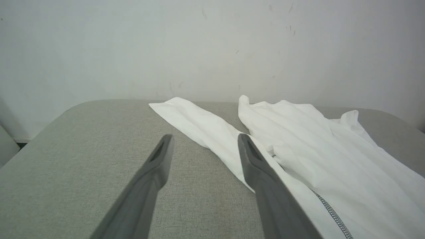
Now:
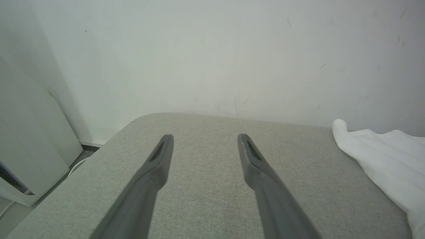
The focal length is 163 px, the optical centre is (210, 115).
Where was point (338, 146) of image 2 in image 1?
[239, 117]
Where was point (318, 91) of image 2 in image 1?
[237, 74]
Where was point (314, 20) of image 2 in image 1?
[226, 13]
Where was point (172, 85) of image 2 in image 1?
[107, 73]
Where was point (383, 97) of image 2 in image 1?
[286, 76]
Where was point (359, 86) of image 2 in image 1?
[267, 68]
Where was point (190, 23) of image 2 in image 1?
[115, 12]
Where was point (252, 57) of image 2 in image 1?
[179, 45]
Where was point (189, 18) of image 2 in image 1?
[114, 7]
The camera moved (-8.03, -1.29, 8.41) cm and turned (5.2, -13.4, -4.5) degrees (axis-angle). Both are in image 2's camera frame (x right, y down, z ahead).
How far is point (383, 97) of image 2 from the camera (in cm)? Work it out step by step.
Same point in image 1: (286, 76)
Lens distortion: too large to triangulate
Depth ≈ 45.2 cm
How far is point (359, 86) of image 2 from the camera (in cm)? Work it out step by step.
Same point in image 1: (267, 68)
Lens distortion: too large to triangulate
Depth ≈ 45.1 cm
